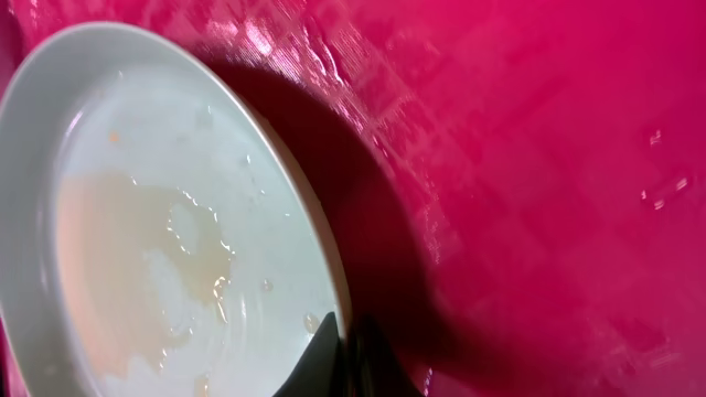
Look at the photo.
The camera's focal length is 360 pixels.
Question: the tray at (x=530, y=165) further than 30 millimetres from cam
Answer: Yes

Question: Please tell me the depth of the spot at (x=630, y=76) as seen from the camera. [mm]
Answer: 67 millimetres

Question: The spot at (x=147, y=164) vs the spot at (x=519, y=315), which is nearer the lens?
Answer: The spot at (x=519, y=315)

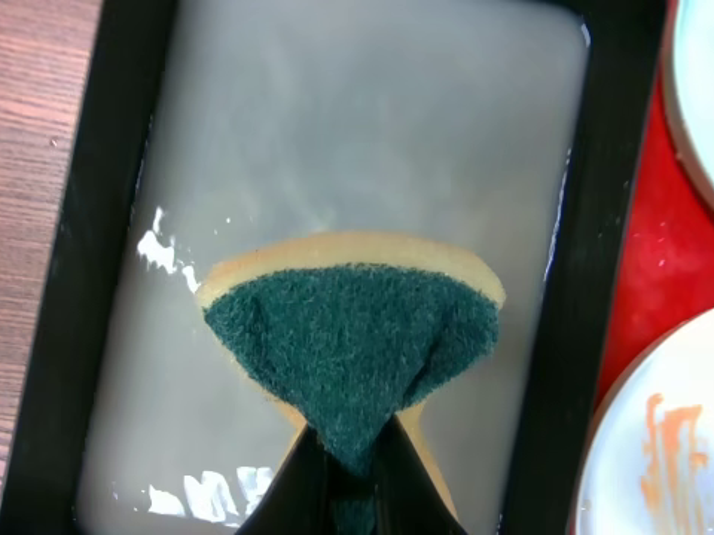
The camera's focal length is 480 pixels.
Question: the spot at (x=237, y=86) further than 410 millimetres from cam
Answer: No

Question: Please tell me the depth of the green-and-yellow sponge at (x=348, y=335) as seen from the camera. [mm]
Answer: 97 millimetres

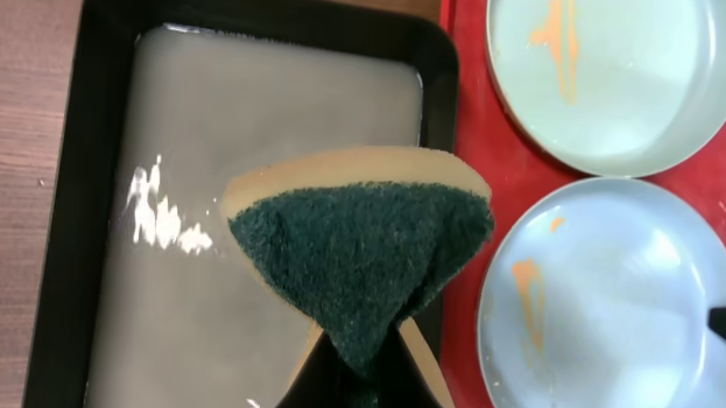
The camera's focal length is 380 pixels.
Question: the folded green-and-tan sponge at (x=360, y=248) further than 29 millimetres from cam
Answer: Yes

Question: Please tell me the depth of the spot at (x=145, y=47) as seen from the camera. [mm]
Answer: 217 millimetres

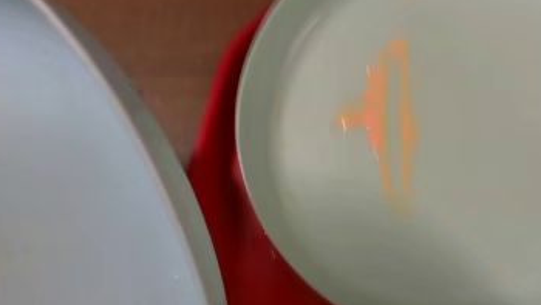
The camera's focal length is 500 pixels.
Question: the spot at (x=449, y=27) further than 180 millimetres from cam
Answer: Yes

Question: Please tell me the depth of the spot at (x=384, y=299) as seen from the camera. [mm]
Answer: 198 millimetres

